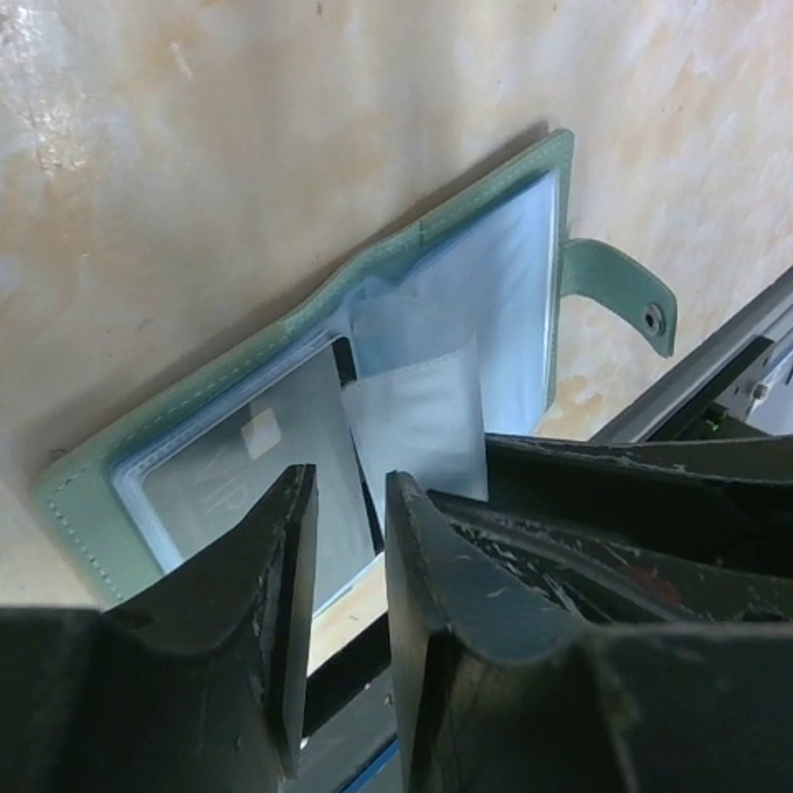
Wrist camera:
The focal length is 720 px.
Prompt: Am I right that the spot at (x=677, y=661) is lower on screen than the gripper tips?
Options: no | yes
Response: yes

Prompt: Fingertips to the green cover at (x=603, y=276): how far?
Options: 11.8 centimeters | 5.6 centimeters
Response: 11.8 centimeters

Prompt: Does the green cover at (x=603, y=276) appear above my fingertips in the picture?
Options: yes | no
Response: yes

